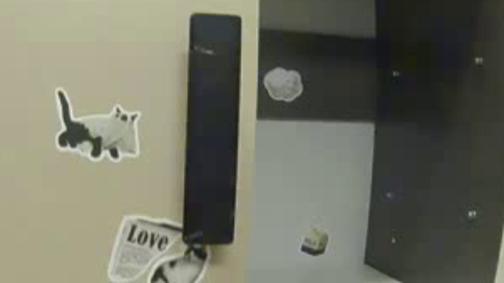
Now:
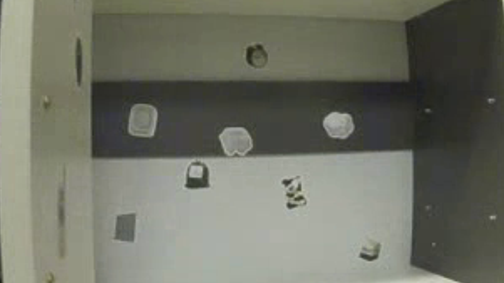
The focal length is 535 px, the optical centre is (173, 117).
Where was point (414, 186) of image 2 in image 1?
[374, 167]
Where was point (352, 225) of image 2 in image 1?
[295, 210]
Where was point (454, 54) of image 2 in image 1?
[430, 3]
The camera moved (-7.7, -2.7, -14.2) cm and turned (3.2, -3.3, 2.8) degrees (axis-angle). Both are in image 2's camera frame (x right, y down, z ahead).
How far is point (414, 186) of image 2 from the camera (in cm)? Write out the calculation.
In image 1: (374, 167)
Lens distortion: too large to triangulate
Depth ≈ 77.7 cm
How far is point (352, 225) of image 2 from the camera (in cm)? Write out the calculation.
In image 1: (295, 210)
Lens distortion: too large to triangulate
Depth ≈ 77.5 cm
